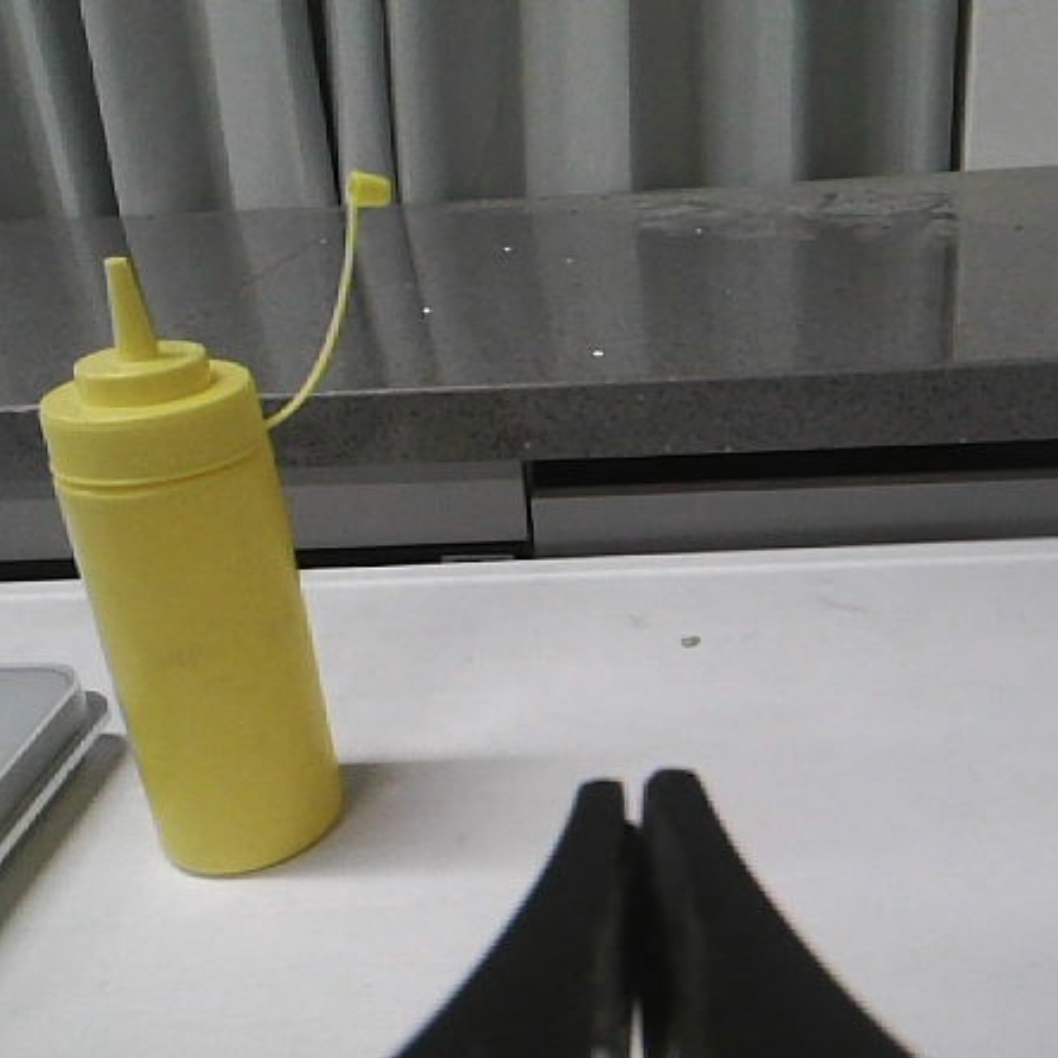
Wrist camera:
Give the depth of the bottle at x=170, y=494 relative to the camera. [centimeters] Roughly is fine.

34 centimeters

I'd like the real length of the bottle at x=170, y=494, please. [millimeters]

200 millimeters

